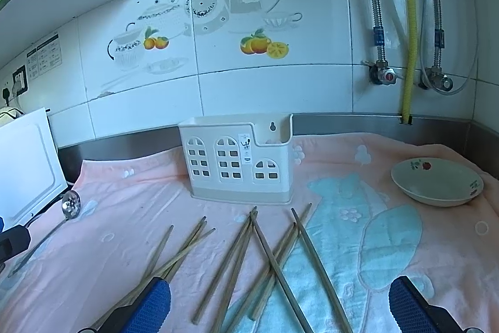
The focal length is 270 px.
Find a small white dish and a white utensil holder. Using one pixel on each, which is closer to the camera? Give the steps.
Small white dish: pixel (432, 181), depth: about 47.5 cm
White utensil holder: pixel (237, 157), depth: about 42.9 cm
Comparison: 42.9 < 47.5
Closer: white utensil holder
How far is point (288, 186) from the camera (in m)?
0.45
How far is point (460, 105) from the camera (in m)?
0.51
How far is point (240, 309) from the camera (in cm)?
26.8
